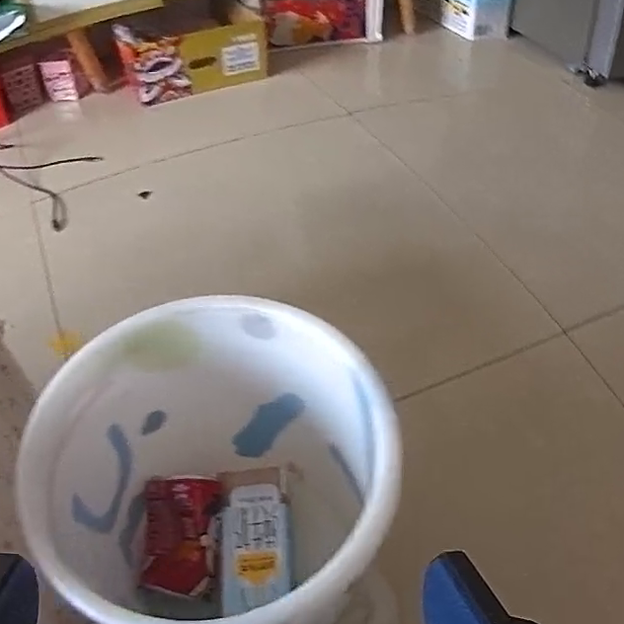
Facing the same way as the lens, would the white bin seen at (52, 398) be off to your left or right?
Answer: left
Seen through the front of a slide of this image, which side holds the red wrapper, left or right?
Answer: left
